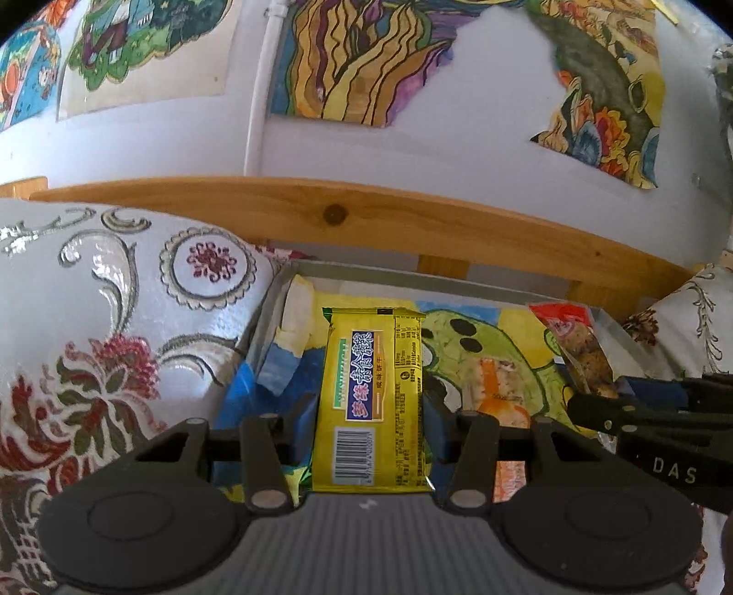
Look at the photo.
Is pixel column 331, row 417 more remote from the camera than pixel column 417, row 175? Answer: No
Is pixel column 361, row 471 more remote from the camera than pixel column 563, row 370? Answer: No
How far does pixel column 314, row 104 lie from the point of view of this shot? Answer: About 29.2 cm
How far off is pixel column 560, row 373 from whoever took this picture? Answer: About 26.9 cm
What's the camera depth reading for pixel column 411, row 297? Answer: About 30.9 cm
